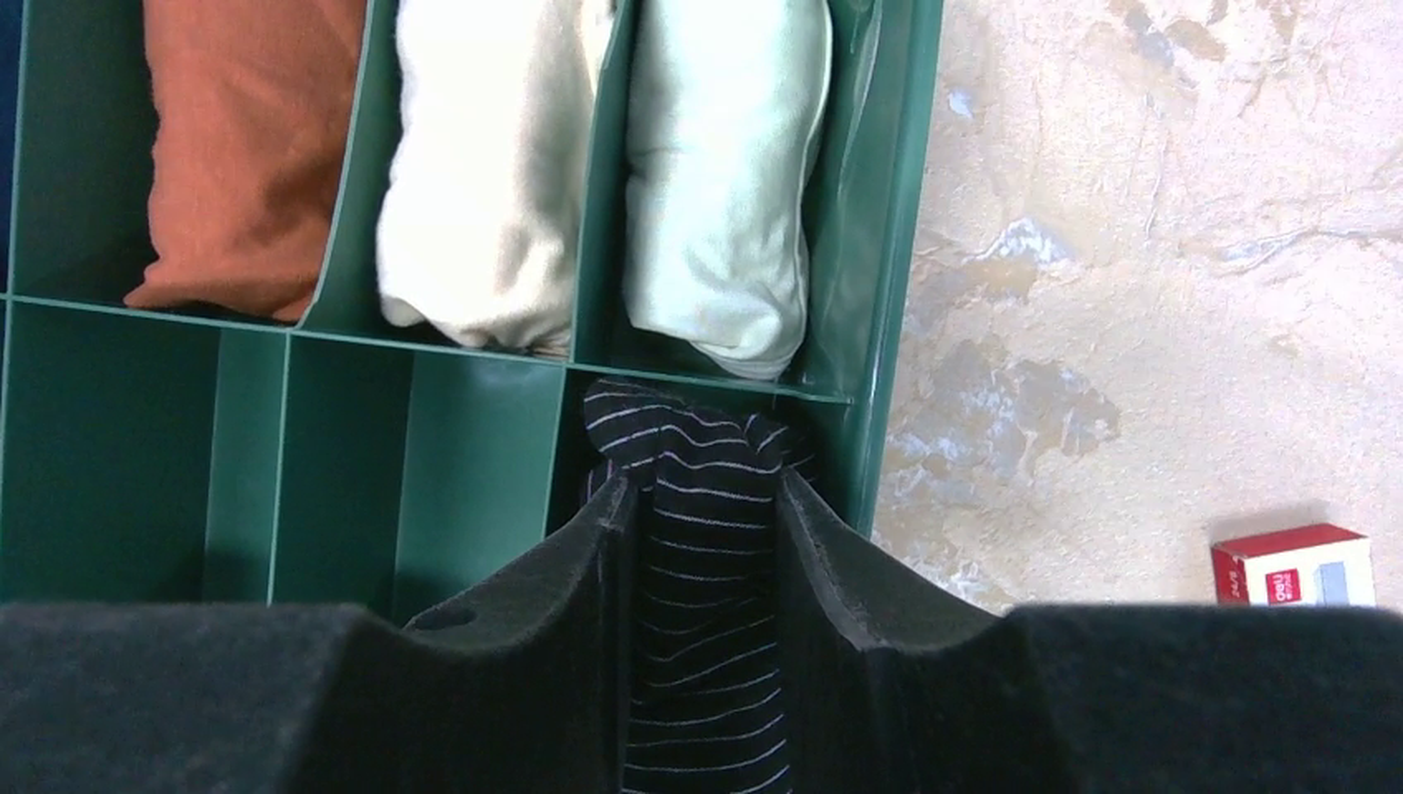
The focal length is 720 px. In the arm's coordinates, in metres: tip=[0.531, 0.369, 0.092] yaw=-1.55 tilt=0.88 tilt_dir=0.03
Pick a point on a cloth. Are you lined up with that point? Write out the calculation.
Cloth: pixel (733, 57)
Spot straight below the gripper: (707, 482)
Offset right in the image ≈ 0.005 m
Offset up in the image ≈ 0.099 m
Image right, in the arm's axes = (cos(yaw), sin(yaw)) = (cos(-1.55), sin(-1.55)) = (0.021, -1.000)
Image up, in the arm's axes = (-sin(yaw), cos(yaw)) = (1.000, 0.021)
Move = offset right × image right + offset up × image up = 0.005 × (0.021, -1.000) + 0.099 × (1.000, 0.021) = (0.099, -0.003) m
Target = tip + move = (0.531, 0.369) + (0.099, -0.003) = (0.630, 0.366) m
Length of the move = √(0.099² + (-0.003)²) = 0.099 m
Lined up (within 0.02 m)? 0.099 ≥ 0.02, so no
